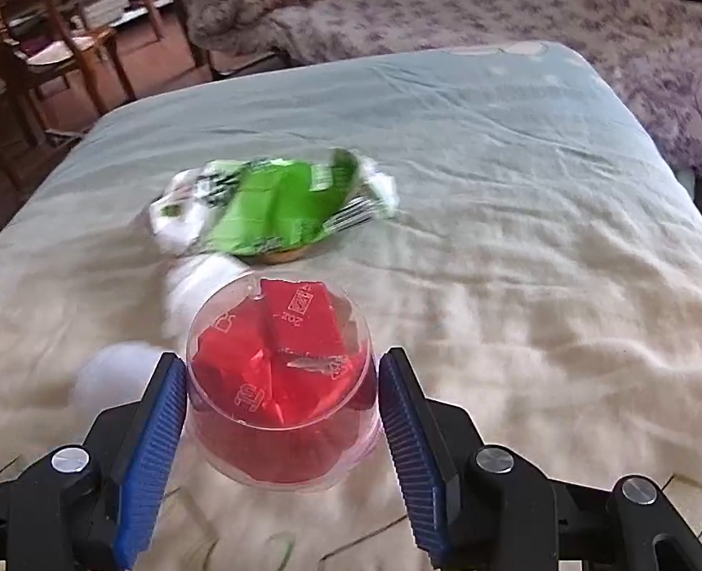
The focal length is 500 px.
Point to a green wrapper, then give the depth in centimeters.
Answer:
[275,204], 23.2 centimeters

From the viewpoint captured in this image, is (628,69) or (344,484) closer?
(344,484)

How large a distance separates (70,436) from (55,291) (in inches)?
4.42

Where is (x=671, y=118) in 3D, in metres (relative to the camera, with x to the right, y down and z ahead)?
(0.407, -0.191, 0.508)

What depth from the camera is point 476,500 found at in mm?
75

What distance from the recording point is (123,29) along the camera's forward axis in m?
2.781

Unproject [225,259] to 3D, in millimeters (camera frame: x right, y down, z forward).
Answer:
(-58, -12, 228)

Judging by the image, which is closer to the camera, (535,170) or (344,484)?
(344,484)

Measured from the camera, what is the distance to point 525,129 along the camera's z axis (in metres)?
0.296

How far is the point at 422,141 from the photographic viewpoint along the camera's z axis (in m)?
0.306

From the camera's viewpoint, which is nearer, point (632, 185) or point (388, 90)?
point (632, 185)

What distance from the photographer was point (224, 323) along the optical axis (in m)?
0.115

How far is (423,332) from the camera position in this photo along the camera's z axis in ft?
0.682

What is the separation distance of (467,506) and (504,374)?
0.387 feet

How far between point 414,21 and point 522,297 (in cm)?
109.6

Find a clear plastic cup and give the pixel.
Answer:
[282,399]

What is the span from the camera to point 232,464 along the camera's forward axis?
4.49 inches

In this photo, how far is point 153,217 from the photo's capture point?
0.747ft

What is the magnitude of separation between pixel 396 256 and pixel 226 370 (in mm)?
149
